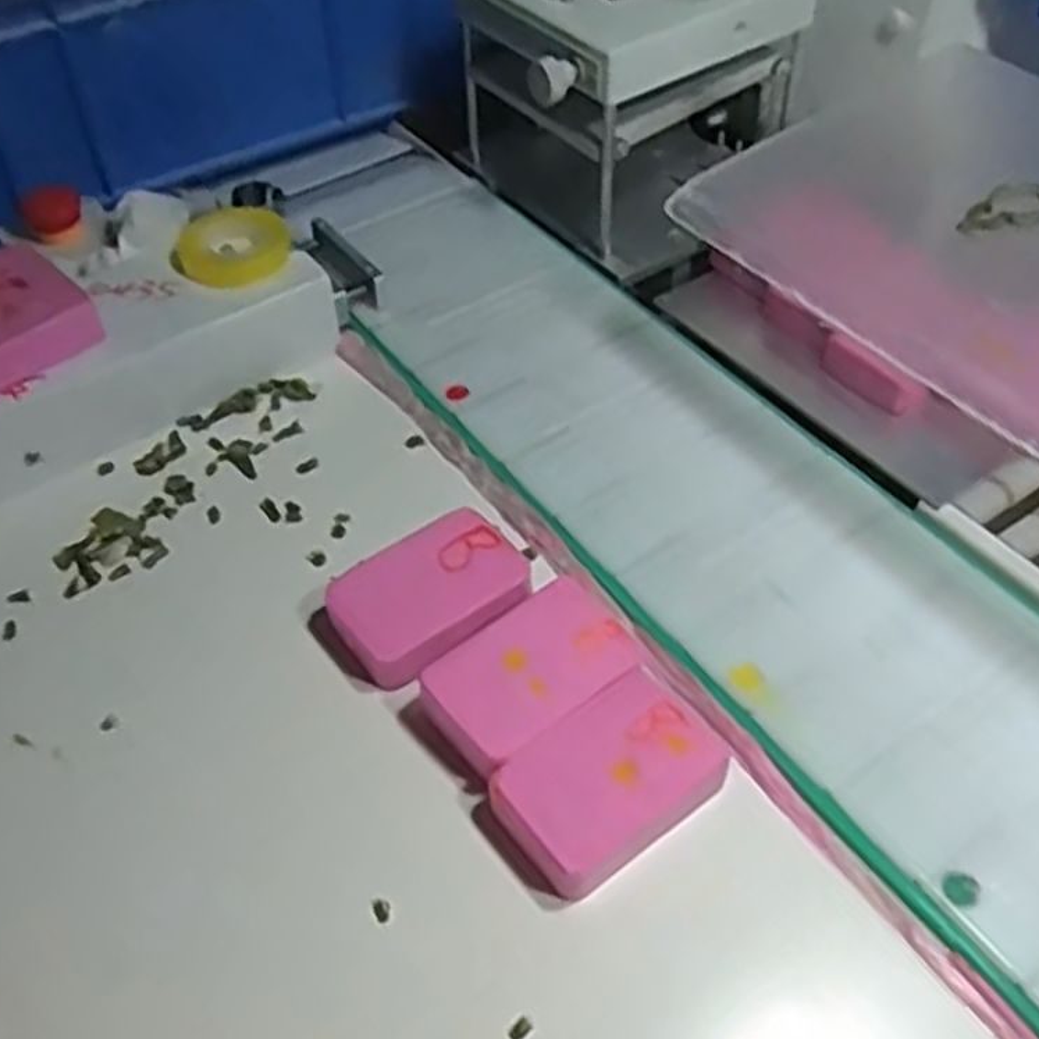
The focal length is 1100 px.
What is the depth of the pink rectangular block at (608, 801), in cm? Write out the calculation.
Opposite edges: (519, 851), (693, 712)
True size ~ 7.3 cm
Size in the image = sqrt((693 - 519)**2 + (851 - 712)**2) = 223 px
Depth = focal length * true size / size in the image = 1100 * 7.3 / 223 = 36.0 cm
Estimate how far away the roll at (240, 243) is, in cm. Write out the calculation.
Opposite edges: (173, 249), (292, 249)
True size ~ 5.6 cm
Size in the image = 292 - 173 = 119 px
Depth = focal length * true size / size in the image = 1100 * 5.6 / 119 = 51.8 cm
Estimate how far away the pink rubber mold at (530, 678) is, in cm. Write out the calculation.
Opposite edges: (442, 734), (609, 609)
True size ~ 7.4 cm
Size in the image = sqrt((609 - 442)**2 + (734 - 609)**2) = 209 px
Depth = focal length * true size / size in the image = 1100 * 7.4 / 209 = 38.9 cm
